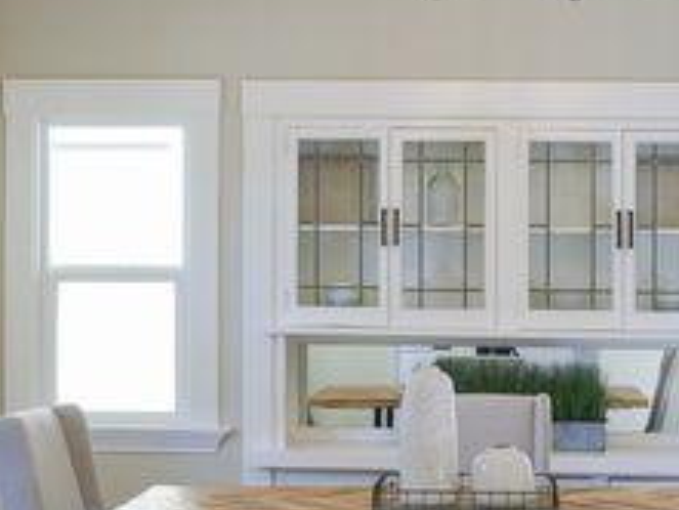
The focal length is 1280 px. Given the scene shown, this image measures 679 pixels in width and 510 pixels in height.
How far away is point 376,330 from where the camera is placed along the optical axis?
189 inches

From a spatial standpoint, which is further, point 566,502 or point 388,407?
point 388,407

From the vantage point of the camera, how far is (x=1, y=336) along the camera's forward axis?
504 centimetres

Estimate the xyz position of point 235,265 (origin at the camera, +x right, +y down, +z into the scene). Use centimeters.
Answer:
(-39, 4, 493)

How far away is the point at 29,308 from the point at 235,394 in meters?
0.85

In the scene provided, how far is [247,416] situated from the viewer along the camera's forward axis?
4894mm

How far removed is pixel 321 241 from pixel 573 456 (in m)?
1.25

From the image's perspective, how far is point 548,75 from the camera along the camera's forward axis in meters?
4.80

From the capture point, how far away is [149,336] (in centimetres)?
502

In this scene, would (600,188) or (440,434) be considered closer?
(440,434)

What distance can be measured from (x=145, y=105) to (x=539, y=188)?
5.01ft

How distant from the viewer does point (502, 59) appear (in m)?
4.82

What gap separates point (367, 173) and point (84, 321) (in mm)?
1233

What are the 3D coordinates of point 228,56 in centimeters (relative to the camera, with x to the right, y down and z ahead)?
(-41, -75, 497)

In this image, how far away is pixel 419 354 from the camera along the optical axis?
5.03 m

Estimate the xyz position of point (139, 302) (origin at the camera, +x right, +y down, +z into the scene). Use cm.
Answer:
(-76, 19, 503)

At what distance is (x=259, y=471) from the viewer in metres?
4.85

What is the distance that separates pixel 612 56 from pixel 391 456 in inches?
67.7

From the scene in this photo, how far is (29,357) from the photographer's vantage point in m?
5.00

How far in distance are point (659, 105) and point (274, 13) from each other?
1499 mm
